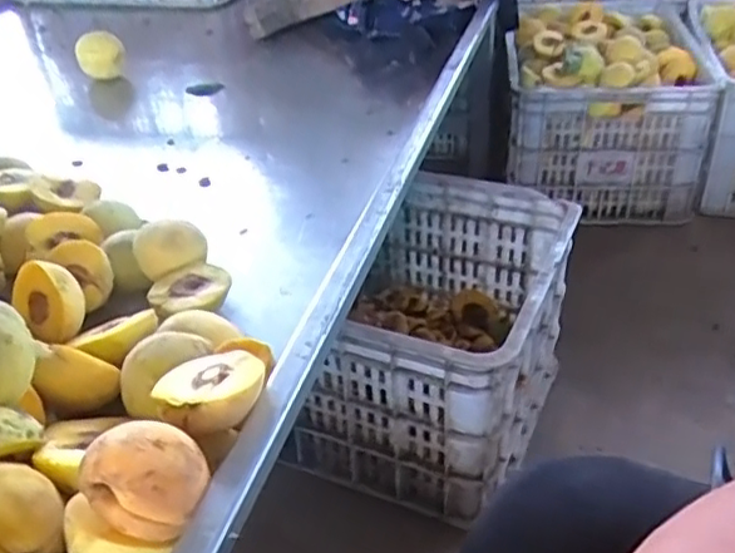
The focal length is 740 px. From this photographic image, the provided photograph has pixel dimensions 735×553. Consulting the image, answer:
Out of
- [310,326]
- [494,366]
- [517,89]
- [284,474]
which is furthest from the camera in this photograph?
[517,89]

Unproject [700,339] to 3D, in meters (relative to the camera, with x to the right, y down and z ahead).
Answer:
(0.495, 0.093, 1.114)

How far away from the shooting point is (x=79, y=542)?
367 mm

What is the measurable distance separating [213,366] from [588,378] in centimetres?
75.4

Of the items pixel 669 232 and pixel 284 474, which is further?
pixel 669 232

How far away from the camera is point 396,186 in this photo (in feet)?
2.109

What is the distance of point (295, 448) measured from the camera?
0.968 m

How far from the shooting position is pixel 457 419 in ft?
2.630

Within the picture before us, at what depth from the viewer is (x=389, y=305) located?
111.4 centimetres

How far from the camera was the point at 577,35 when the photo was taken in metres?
1.243

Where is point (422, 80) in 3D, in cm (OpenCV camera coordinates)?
(7.6, -27.3, 103.0)

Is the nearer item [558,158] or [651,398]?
[651,398]

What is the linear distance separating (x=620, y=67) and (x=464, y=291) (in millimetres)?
439

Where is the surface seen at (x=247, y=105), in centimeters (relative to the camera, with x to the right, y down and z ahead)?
(-20.5, -29.1, 125.0)

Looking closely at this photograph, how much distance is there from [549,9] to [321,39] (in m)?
0.415

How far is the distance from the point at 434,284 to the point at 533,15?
1.708ft

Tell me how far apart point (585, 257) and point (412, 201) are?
14.50 inches

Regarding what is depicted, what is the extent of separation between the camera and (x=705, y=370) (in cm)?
107.3

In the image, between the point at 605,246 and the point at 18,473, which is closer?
the point at 18,473

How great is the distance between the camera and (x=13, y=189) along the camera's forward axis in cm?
72.0

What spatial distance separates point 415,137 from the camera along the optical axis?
72.4cm

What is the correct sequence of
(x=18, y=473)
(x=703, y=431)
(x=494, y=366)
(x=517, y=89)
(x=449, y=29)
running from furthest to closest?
(x=517, y=89), (x=449, y=29), (x=703, y=431), (x=494, y=366), (x=18, y=473)

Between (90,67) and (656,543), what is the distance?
101.6 centimetres
